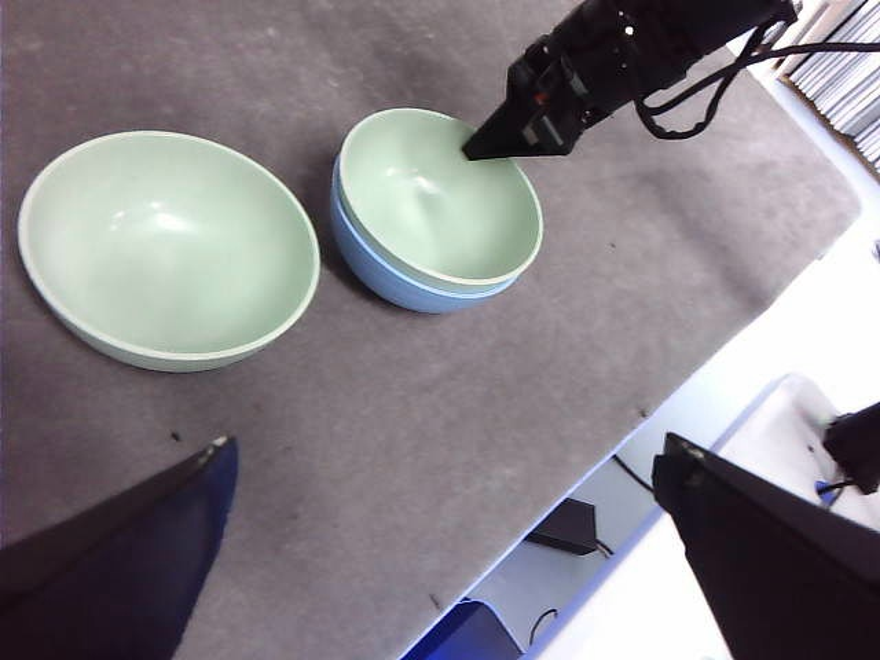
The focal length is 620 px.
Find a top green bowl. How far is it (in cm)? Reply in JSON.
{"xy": [457, 219], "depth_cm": 46.0}
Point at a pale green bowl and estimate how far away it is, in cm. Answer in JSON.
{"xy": [169, 250], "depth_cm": 36.1}
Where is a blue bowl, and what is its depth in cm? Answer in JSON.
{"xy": [374, 271], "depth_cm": 37.1}
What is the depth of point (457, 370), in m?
0.416
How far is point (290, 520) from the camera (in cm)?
32.2
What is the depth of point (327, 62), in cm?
51.1
